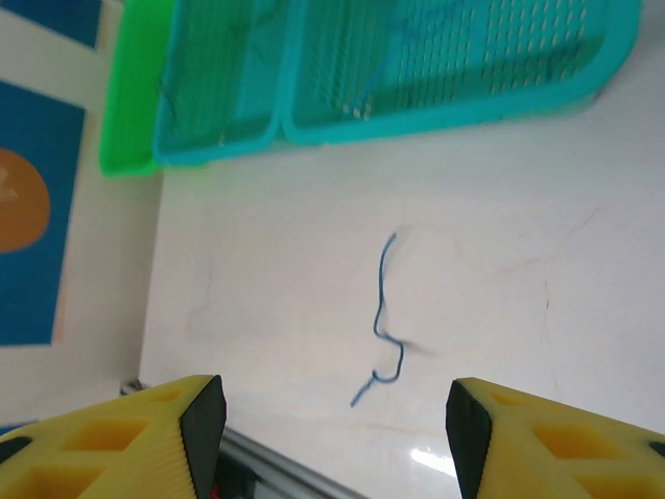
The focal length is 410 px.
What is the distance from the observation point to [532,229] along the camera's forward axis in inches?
12.38

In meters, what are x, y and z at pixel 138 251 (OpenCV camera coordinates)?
(-0.372, 0.003, 0.781)

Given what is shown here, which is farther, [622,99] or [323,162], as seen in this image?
[323,162]

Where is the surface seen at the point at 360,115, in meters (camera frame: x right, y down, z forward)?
(0.028, -0.134, 0.411)

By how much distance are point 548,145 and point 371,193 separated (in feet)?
0.56

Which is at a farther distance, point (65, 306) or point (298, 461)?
point (65, 306)

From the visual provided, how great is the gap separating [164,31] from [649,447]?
2.990ft

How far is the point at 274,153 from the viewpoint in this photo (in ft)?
1.78

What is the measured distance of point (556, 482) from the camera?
5.5cm

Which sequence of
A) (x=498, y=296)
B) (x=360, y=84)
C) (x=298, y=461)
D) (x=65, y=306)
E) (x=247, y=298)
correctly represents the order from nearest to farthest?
1. (x=498, y=296)
2. (x=360, y=84)
3. (x=298, y=461)
4. (x=247, y=298)
5. (x=65, y=306)

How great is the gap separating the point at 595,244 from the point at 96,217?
0.75 metres

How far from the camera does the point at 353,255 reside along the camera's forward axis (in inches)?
16.93

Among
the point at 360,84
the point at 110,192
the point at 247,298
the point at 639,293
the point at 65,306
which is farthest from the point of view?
the point at 110,192

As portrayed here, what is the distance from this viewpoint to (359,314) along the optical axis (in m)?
0.41

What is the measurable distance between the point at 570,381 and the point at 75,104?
2.678ft

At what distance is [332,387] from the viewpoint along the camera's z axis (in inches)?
16.79

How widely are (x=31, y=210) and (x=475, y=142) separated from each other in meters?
0.68

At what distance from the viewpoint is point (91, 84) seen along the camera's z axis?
72.1 centimetres

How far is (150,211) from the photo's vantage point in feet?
2.62

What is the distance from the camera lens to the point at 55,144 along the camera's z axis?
68.1 cm

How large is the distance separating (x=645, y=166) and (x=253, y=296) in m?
0.42

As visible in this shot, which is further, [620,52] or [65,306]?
[65,306]

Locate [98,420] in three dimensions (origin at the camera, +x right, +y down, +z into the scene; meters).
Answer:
(-0.041, 0.030, 0.071)
